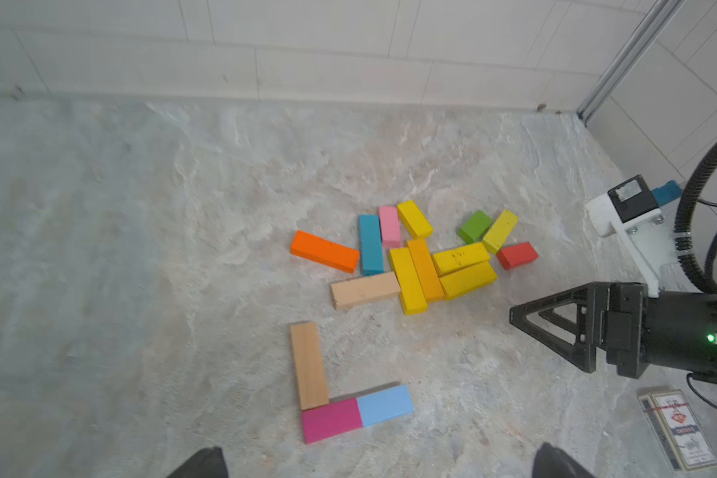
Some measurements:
Query: After a 90 mm push forward along its pointing axis, is the end effector still shy of the magenta block at column 329, row 420?
Result: yes
Query: Ignoring left-right and up-down, how far ahead of the fingers along the tool axis is the wooden block at column 308, row 365? Report lengths in millimeters. No need to be exact.
Result: 215
Query: how far in front of the tool tip is the light blue block at column 385, row 403, along the approach
Report lengths in millimeters. No need to be exact.
Result: 196
Query: Lateral offset, tool tip to the wooden block at column 308, row 365? Report lengths in millimeters. No need to be exact. Use signs: + is left.
Result: +77
Query: Need the left-right offset of the magenta block at column 329, row 420 wrt the fingertips. Report lengths in millimeters. No need to be exact. Positive means left.
Result: +51
